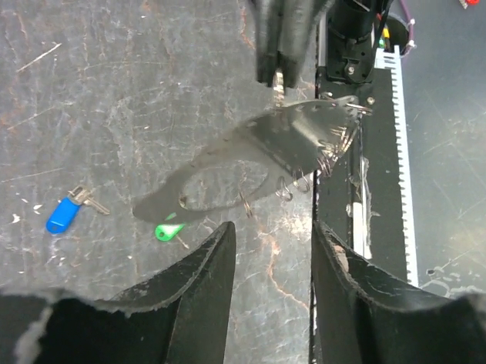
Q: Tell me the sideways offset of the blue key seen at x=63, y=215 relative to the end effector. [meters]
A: left 0.243 meters
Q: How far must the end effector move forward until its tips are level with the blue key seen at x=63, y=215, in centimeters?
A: 13.7 centimeters
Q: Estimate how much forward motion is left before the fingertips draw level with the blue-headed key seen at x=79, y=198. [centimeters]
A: 16.2 centimeters
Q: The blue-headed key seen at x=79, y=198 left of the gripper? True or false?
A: true
